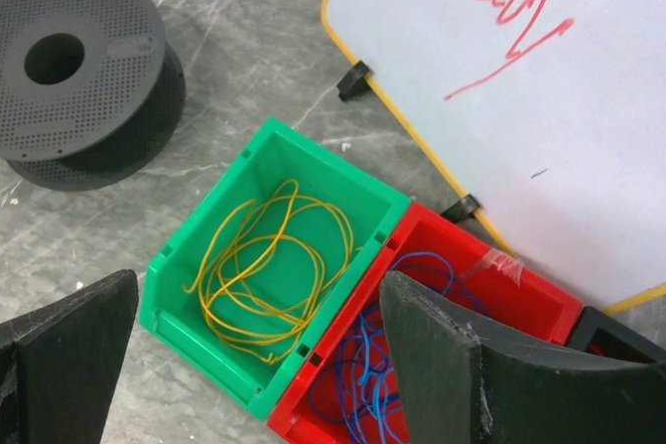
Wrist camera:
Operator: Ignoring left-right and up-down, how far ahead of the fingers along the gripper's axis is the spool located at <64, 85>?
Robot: roughly 24.3 centimeters
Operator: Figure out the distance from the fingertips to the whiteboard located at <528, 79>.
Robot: roughly 26.0 centimeters
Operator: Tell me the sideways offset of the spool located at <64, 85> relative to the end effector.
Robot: 17.4 centimeters left
